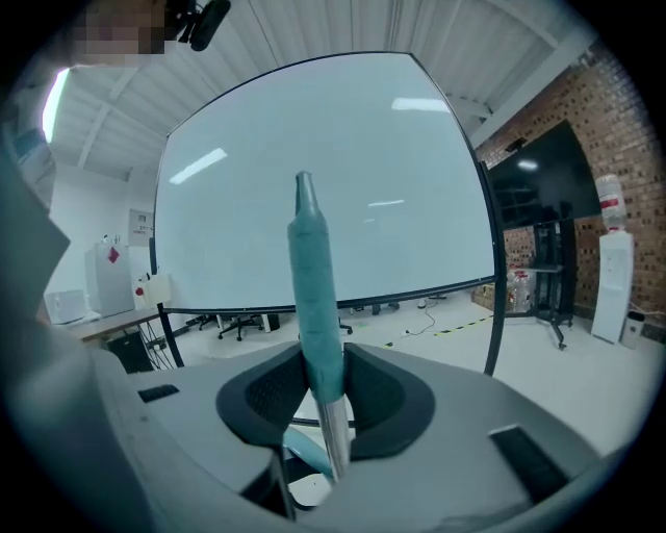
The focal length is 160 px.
- How far back from the lens is the spot at pixel 334,303 in millimetres? Use a full sentence.
- The image puts the spot at pixel 334,303 at a depth of 90 mm.
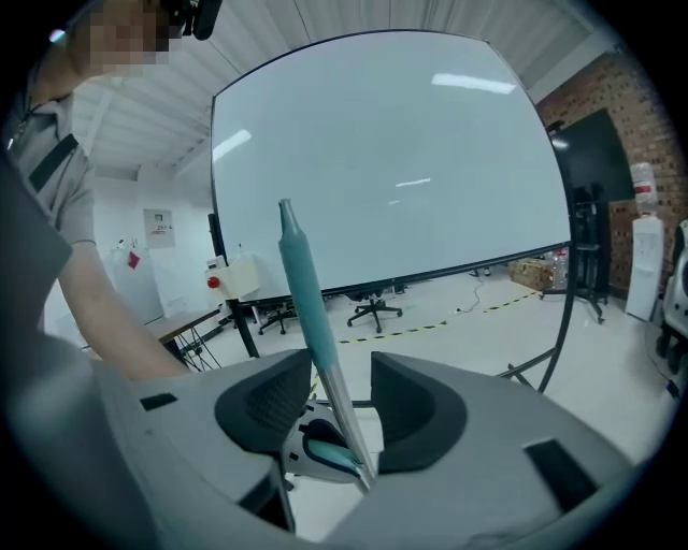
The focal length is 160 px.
- How far back from the lens is the spot at pixel 335,281 in millimetres? Use a full sentence.
- The image puts the spot at pixel 335,281 at a depth of 397 mm.
